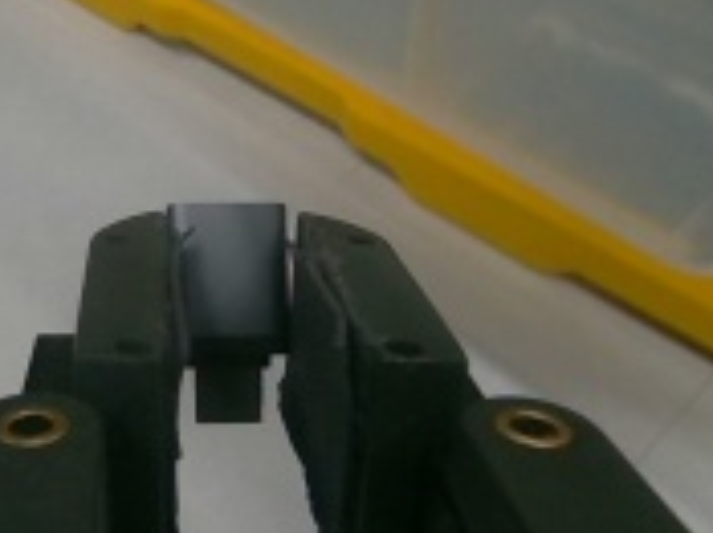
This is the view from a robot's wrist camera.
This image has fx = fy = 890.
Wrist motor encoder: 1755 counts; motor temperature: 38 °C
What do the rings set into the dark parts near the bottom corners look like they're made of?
They look like they're made of a brass-coloured metal.
How far would I have to move to get from the small black block seen at (230, 282) to the surface at (201, 99) in a straight line, in mm? Digits only.
236
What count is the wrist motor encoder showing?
The wrist motor encoder is showing 1755 counts.
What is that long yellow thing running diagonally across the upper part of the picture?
It looks like the yellow rim of a clear or translucent plastic container.
Report the depth value at the small black block seen at (230, 282). (Unit: mm) Digits only.
101
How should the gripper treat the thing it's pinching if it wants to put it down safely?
Keep a steady hold on it, lower it gently until it rests on the surface, and then open the fingers slowly.
Is the gap between the camera and the surface at (250, 164) smaller than 500mm?
yes
Along the viewing direction, how far away is the surface at (527, 258), in mm? Digits only.
274
